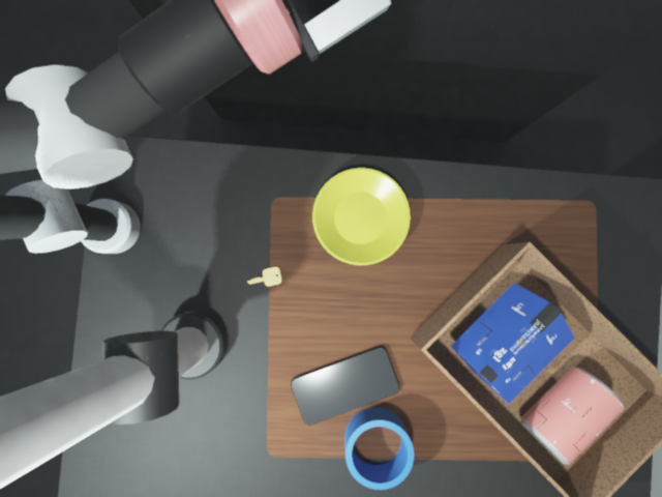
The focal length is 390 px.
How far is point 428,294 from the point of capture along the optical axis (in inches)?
22.86

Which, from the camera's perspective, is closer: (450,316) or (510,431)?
(450,316)

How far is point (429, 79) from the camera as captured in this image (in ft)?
2.798

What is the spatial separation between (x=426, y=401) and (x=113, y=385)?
422 millimetres

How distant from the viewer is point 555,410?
51.3cm

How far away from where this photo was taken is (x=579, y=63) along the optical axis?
74.3 cm

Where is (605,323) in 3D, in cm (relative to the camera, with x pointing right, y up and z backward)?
(35.8, -9.8, -50.5)

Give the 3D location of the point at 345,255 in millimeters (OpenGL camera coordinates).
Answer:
(22, -10, -566)

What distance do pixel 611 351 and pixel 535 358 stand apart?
0.513 ft

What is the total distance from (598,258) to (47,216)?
729 mm

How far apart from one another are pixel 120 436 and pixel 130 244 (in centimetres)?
28.5

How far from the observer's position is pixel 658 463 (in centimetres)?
72.2

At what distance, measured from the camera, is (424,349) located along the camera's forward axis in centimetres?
50.3

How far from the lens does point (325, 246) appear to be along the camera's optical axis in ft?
1.843

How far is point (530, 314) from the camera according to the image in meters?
0.494

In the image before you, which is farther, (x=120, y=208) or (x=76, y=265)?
(x=76, y=265)

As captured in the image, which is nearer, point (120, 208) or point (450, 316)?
point (450, 316)

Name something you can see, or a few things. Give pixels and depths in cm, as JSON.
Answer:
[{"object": "plate", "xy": [361, 216], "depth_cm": 58.2}, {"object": "phone", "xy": [344, 385], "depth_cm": 56.8}, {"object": "key", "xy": [269, 276], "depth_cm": 58.0}, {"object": "can", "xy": [572, 414], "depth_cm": 50.2}]
